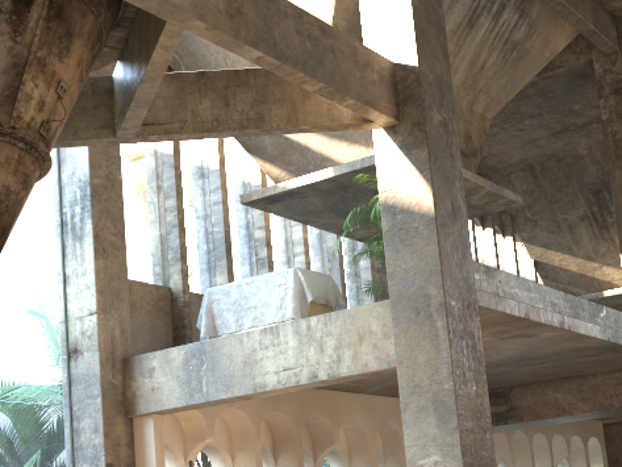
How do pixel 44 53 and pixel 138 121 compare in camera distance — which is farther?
pixel 138 121

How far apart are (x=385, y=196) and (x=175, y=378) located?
3.53m

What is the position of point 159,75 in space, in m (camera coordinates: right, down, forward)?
(-1.30, -1.35, 10.12)

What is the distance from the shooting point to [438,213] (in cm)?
1137

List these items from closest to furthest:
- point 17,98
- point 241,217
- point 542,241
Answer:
point 17,98
point 542,241
point 241,217

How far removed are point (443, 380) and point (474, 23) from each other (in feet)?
23.2

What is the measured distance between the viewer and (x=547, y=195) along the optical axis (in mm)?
23946

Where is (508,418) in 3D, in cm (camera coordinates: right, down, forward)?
(317, 297, 1832)

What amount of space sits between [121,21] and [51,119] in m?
1.55

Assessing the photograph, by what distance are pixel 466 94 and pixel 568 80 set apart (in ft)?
10.0

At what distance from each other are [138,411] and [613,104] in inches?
363

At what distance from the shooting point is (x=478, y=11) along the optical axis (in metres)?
16.4

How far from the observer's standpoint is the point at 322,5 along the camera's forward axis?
47.0 ft

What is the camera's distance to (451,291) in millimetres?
11238

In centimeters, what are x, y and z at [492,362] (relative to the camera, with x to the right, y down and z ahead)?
(247, 176, 1561)

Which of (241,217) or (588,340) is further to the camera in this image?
(241,217)

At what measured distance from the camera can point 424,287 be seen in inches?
442

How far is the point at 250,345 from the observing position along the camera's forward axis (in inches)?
505

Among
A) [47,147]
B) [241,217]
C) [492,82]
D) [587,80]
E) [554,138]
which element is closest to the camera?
[47,147]

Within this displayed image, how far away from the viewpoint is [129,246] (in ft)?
208

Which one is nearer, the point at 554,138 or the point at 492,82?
the point at 492,82

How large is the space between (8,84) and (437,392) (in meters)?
4.85

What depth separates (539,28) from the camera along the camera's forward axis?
58.1 feet
